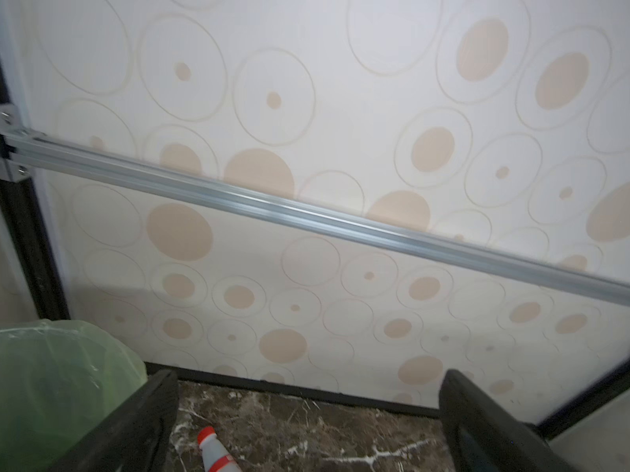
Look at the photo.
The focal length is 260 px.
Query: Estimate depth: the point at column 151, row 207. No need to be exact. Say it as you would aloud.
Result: forty centimetres
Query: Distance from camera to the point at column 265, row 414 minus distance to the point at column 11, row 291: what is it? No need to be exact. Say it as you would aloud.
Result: fourteen centimetres
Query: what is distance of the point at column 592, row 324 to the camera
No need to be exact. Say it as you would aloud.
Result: fifty-six centimetres
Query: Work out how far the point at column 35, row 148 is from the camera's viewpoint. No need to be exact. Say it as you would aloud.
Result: thirty-two centimetres
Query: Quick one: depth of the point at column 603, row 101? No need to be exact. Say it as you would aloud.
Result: thirty-five centimetres
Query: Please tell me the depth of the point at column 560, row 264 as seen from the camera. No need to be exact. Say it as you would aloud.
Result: forty-eight centimetres
